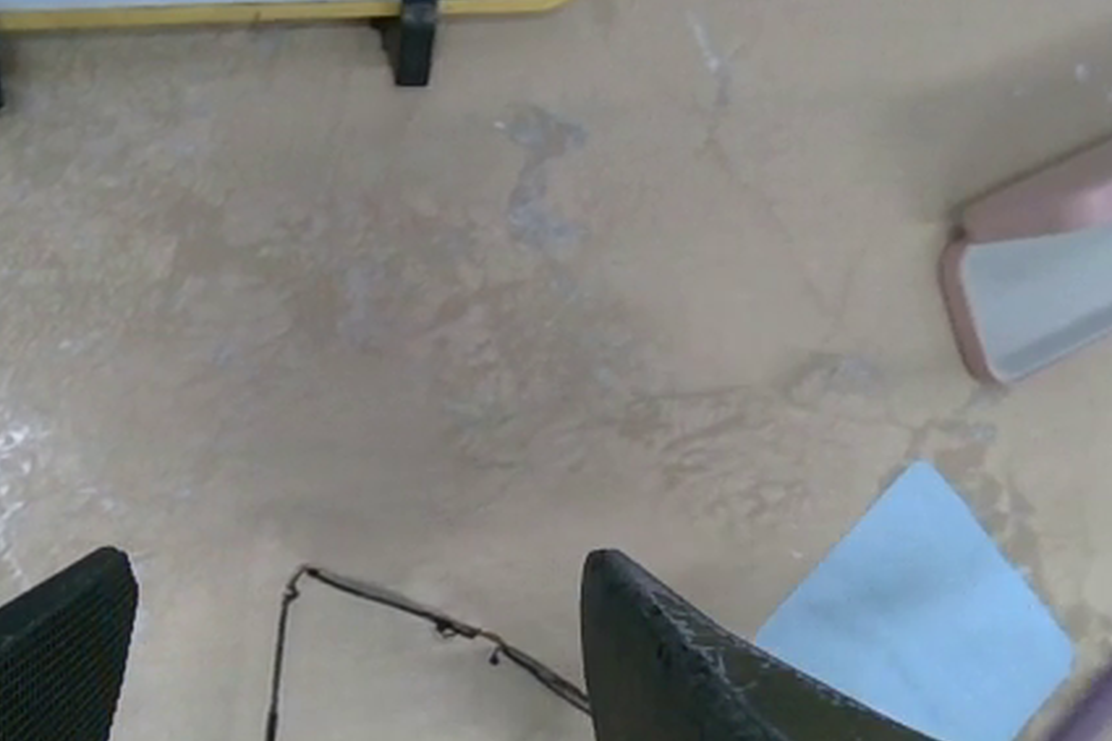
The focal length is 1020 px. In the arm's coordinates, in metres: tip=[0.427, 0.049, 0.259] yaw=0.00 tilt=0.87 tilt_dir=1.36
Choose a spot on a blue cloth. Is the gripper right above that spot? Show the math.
Blue cloth: at (914, 619)
Where the gripper would land: (230, 475)
Offset right in the image ≈ 0.308 m
Offset up in the image ≈ -0.070 m
Image right, in the arm's axes = (cos(yaw), sin(yaw)) = (cos(0.00), sin(0.00)) = (1.000, 0.000)
Image up, in the arm's axes = (-sin(yaw), cos(yaw)) = (0.000, 1.000)
Move = offset right × image right + offset up × image up = 0.308 × (1.000, 0.000) + (-0.070) × (0.000, 1.000) = (0.308, -0.070) m
New position = tip + move = (0.427, 0.049) + (0.308, -0.070) = (0.735, -0.021) m
Length of the move = √(0.308² + (-0.070)²) = 0.316 m
Lined up (within 0.02 m)? 0.316 ≥ 0.02, so no
